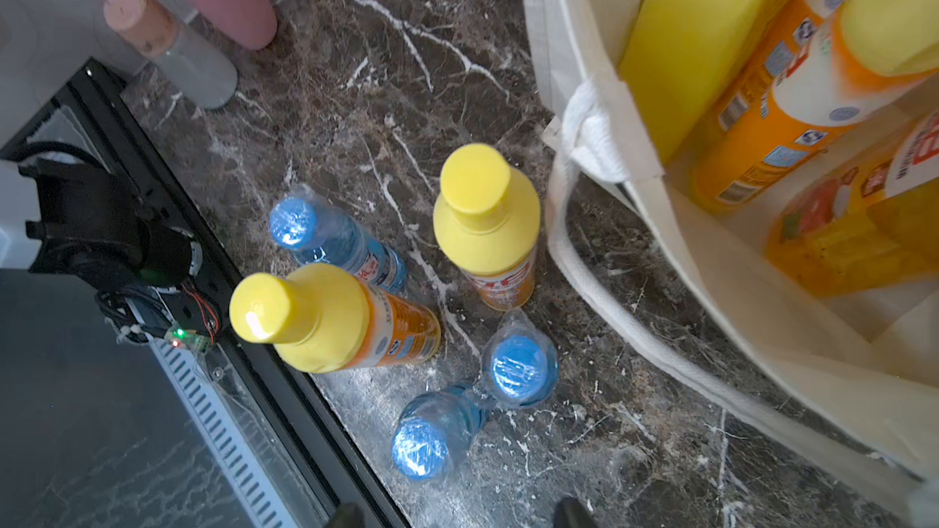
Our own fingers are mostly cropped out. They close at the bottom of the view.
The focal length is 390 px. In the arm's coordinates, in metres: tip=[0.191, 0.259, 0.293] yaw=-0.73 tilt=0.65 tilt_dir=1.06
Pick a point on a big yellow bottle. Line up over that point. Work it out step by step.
Big yellow bottle: pixel (334, 323)
Where the gripper would land: (508, 412)
Error right in the picture ≈ -0.075 m
Error up in the picture ≈ 0.055 m
Picture right, in the arm's axes = (cos(yaw), sin(yaw)) = (cos(-0.73), sin(-0.73)) = (0.745, -0.667)
Picture up, in the arm's axes = (-sin(yaw), cos(yaw)) = (0.667, 0.745)
Move = error right · picture right + error up · picture up = -0.075 · (0.745, -0.667) + 0.055 · (0.667, 0.745) = (-0.019, 0.091) m
Goal = tip + move = (0.191, 0.259) + (-0.019, 0.091) = (0.172, 0.350) m
Length of the move = √((-0.019)² + 0.091²) = 0.093 m
Lined up already (within 0.02 m)? 0.093 ≥ 0.02, so no
